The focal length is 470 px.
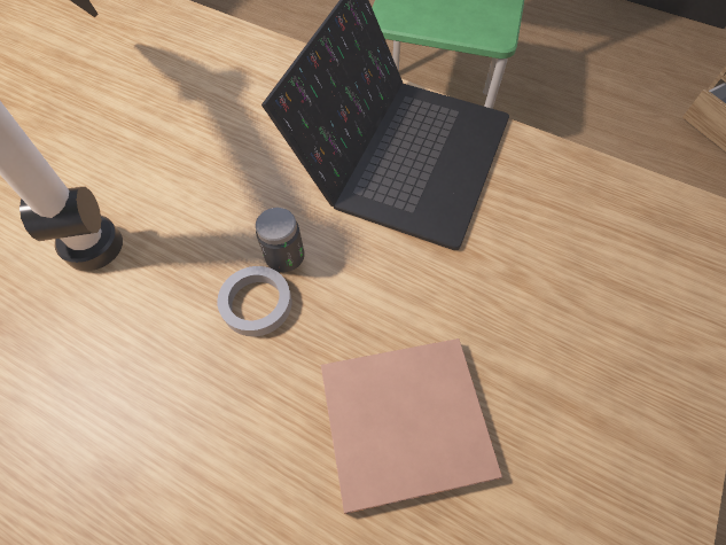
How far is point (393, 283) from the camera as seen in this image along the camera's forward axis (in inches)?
28.97

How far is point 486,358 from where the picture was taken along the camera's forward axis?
2.214 ft

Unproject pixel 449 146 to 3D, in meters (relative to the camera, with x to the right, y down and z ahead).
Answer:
(0.161, -0.233, 0.862)

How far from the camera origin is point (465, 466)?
22.97 inches

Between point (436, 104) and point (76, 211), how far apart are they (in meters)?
0.649

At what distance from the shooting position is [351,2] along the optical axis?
79.2 centimetres

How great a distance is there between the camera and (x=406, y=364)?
0.649 m

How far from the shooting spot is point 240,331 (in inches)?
26.80

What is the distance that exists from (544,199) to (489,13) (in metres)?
0.853

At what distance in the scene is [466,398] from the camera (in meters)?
0.625

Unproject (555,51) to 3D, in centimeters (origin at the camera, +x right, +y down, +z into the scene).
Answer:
(83.8, -95.6, 201.2)

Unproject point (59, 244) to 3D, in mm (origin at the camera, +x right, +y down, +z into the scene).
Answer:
(-470, -42, 732)

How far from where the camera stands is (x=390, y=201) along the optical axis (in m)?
0.799

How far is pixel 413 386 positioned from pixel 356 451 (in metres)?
0.115

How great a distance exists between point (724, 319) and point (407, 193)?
53.1 centimetres

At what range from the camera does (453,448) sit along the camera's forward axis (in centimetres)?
59.4
